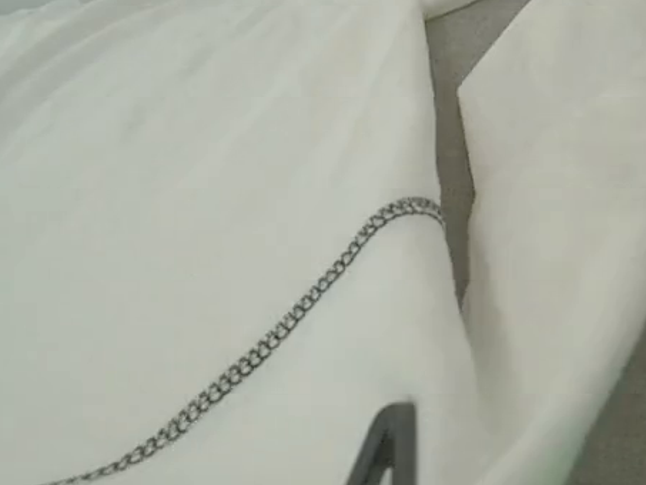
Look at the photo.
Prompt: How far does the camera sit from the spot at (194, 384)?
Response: Around 200mm.

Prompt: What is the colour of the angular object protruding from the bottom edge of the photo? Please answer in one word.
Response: Grey

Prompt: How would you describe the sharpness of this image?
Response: The image is somewhat soft, with little fine detail visible in the fabric.

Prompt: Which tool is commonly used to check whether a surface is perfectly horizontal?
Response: A spirit level

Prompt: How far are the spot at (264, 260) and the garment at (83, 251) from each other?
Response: Around 76mm.

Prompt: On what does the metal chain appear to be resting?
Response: The chain rests on a large piece of pale fabric.

